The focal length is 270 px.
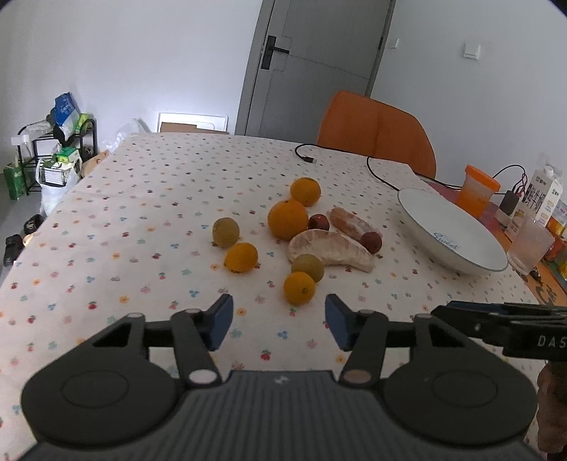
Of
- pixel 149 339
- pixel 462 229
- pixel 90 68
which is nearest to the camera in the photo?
pixel 149 339

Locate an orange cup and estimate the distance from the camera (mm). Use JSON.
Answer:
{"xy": [478, 190], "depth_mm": 479}

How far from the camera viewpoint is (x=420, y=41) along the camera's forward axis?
1.079 meters

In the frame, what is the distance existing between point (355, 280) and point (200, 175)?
249 millimetres

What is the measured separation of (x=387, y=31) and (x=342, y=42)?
0.380m

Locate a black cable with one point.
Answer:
(373, 173)

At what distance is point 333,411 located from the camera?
0.047 m

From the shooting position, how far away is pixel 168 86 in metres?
1.369

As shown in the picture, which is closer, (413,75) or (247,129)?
(413,75)

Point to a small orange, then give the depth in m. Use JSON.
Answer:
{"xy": [299, 288], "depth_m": 0.195}

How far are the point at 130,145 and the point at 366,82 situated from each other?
5.724 ft

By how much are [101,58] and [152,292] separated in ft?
6.056

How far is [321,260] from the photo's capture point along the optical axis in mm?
244

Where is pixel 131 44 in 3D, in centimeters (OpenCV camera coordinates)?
(-94.2, -120.6, 112.1)

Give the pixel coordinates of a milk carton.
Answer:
(544, 195)

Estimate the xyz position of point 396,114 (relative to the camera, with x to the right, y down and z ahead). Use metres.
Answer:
(0.412, -0.441, 0.810)

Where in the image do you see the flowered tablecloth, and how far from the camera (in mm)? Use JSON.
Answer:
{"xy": [142, 220], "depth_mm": 244}

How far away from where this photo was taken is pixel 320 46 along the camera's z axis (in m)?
1.381

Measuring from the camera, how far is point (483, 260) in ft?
1.032

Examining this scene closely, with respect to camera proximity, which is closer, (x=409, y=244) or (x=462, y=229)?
(x=409, y=244)

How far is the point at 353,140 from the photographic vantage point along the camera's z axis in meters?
0.774

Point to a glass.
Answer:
(530, 245)

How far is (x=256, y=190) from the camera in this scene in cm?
34.3
